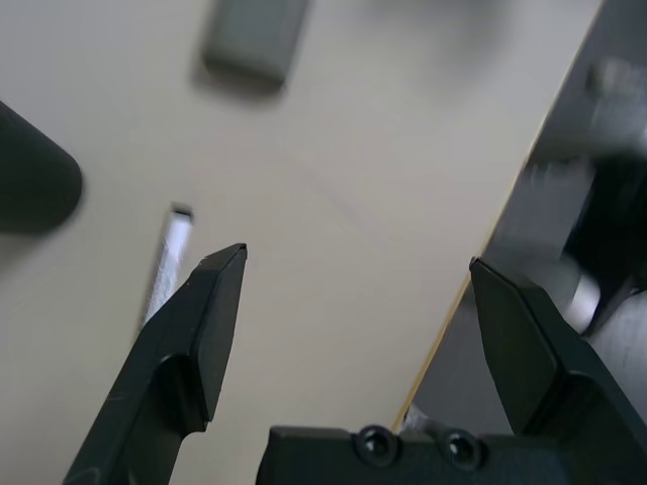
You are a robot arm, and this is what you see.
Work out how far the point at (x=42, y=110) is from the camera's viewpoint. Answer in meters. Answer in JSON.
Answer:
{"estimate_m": 0.267}
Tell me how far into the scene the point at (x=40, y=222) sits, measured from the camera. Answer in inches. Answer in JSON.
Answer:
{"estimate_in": 9.3}
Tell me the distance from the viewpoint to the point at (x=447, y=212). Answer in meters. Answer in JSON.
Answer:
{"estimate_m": 0.316}
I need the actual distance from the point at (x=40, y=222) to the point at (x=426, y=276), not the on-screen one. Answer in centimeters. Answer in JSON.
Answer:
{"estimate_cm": 26.1}
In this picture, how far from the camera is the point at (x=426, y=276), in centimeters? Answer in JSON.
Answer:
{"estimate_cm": 30.7}
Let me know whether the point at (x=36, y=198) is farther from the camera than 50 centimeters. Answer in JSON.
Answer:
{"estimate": false}
